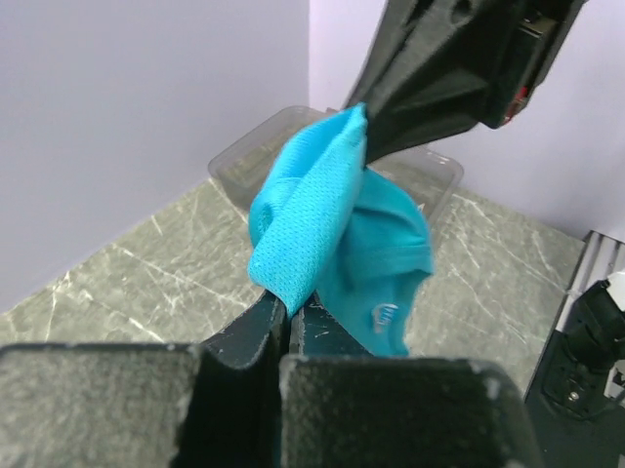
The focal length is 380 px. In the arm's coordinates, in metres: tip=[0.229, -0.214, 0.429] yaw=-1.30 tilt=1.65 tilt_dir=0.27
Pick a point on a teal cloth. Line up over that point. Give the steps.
Teal cloth: at (337, 233)
Where the gripper would land: (295, 281)
Offset right in the picture ≈ 0.015 m
Offset up in the picture ≈ -0.002 m
Picture right, in the arm's axes = (cos(yaw), sin(yaw)) = (cos(-1.30), sin(-1.30)) = (0.267, -0.964)
Picture up, in the arm's axes = (-sin(yaw), cos(yaw)) = (0.964, 0.267)
Move = offset right × picture right + offset up × picture up = 0.015 × (0.267, -0.964) + (-0.002) × (0.964, 0.267) = (0.002, -0.015) m
Target = tip + move = (0.229, -0.214) + (0.002, -0.015) = (0.231, -0.229) m
Distance to move = √(0.002² + (-0.015)²) = 0.015 m
Lined up before moving (within 0.02 m)? 0.015 < 0.02, so yes
